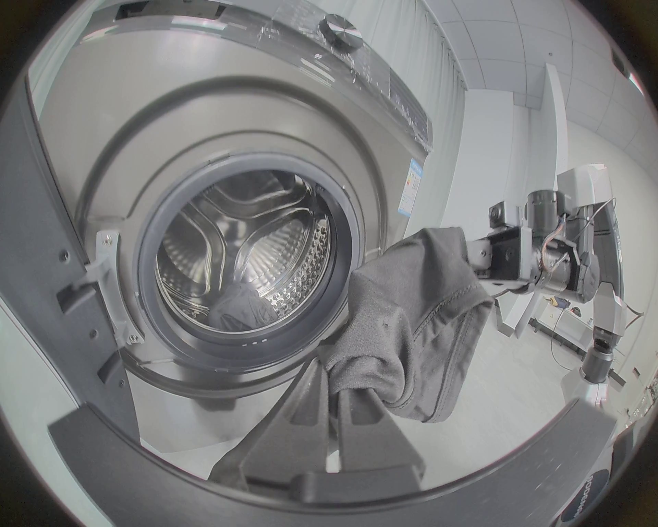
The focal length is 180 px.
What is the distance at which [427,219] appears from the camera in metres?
1.79

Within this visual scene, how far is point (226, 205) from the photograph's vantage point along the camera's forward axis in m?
0.38

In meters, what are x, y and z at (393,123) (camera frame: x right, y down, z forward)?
(0.101, -0.219, 0.224)

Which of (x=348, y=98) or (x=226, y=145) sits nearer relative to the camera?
(x=226, y=145)

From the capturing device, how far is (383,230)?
1.078 ft

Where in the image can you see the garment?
[405,323]

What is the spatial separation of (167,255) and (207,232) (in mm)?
117

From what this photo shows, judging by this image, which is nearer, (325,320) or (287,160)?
(287,160)

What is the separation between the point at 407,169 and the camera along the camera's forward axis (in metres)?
0.29

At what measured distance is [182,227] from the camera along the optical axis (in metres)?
0.34

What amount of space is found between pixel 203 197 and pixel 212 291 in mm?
253

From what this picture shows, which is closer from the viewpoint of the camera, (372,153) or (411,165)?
(372,153)

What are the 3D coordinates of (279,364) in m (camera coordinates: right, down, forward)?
(-0.092, 0.186, 0.298)

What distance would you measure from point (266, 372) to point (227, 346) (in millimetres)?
90

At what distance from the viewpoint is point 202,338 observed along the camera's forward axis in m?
0.24

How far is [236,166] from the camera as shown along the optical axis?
0.464ft

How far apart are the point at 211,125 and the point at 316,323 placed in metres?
0.34

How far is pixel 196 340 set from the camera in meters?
0.21
